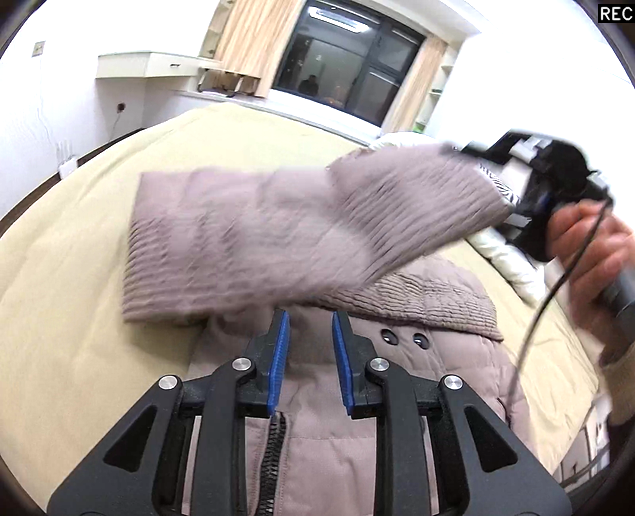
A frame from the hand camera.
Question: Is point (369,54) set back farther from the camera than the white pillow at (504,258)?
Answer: Yes

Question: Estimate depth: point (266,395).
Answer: About 0.2 feet

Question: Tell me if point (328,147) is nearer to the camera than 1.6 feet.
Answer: No

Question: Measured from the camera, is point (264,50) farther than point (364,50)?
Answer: No

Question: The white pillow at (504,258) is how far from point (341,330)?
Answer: About 3.2 feet

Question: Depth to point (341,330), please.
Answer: About 0.3 feet

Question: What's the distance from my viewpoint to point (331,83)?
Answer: About 9.2 feet

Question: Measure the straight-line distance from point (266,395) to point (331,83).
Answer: About 12.1 feet

